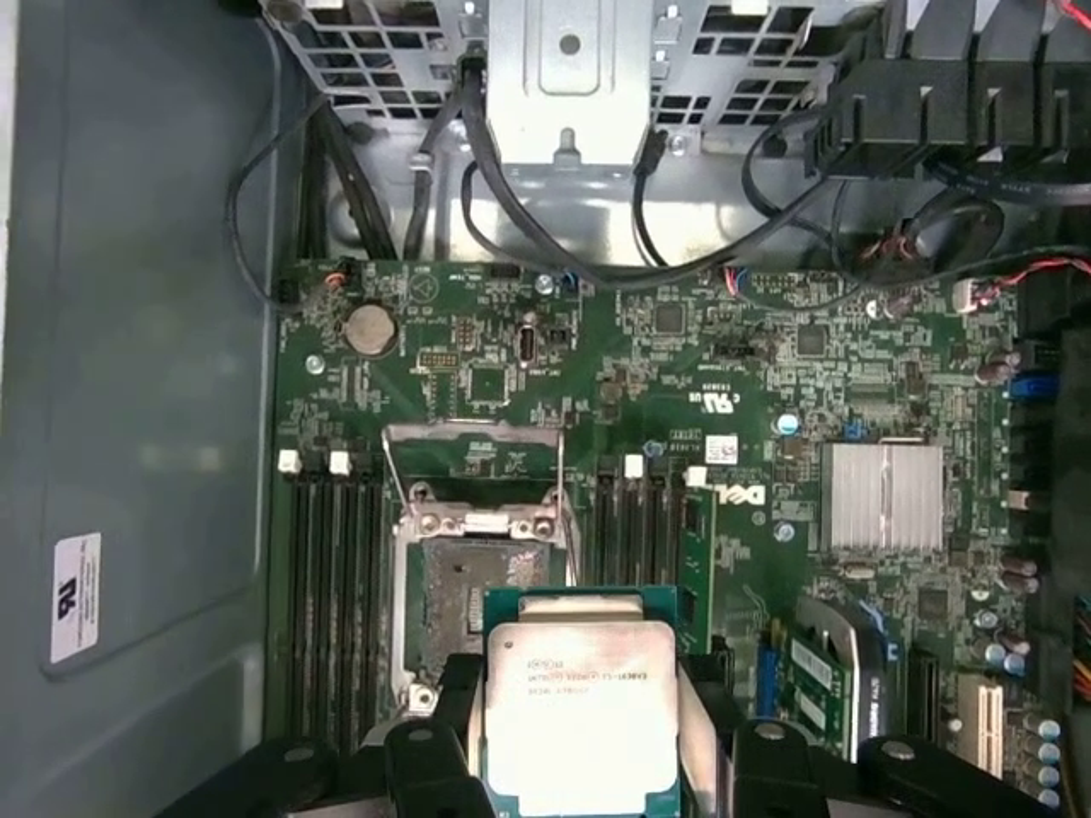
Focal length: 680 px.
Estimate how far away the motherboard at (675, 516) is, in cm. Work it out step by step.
True size ≈ 30.2 cm
Opposite edges: (272, 490), (1008, 539)
Size in the image = sqrt((1008 - 272)^2 + (539 - 490)^2) = 738 px
Distance = focal length * true size / size in the image = 680 * 30.2 / 738 = 27.8 cm
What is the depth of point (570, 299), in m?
0.279
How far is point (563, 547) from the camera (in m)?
0.275
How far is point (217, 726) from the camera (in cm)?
24.9
